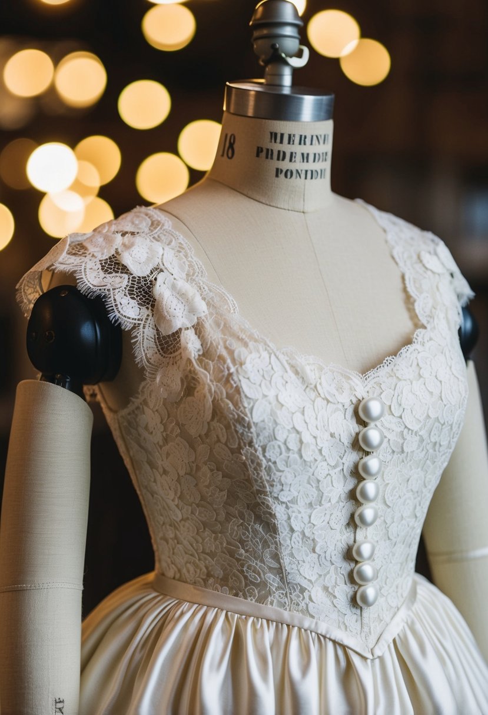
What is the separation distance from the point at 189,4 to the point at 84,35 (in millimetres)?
467

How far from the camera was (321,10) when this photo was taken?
9.38 feet

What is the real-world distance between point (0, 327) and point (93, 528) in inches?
43.9

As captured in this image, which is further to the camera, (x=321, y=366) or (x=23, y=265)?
(x=23, y=265)

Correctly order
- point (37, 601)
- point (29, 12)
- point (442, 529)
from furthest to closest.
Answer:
point (29, 12) → point (442, 529) → point (37, 601)

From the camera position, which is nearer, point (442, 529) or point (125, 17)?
point (442, 529)

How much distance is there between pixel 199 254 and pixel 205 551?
0.37 metres

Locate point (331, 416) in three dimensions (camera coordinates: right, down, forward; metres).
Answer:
(0.10, 0.07, 0.84)

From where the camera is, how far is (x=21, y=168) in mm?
3146

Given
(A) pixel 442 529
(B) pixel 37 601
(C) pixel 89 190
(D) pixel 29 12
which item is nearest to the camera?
(B) pixel 37 601

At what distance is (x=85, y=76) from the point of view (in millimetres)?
2820

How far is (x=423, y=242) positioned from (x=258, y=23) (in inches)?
16.2

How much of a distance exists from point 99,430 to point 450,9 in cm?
233

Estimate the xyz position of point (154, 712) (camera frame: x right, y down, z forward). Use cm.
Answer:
(-10, 41, 82)

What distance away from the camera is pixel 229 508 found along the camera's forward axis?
2.81 feet

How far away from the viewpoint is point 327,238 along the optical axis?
3.35 feet

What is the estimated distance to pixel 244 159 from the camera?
988mm

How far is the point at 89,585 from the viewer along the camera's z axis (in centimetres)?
239

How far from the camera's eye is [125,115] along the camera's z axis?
111 inches

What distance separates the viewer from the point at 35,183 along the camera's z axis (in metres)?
2.76

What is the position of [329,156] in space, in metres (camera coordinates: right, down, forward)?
(0.13, -0.29, 1.04)

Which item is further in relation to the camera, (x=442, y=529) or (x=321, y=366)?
(x=442, y=529)

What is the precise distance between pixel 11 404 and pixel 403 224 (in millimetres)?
2297
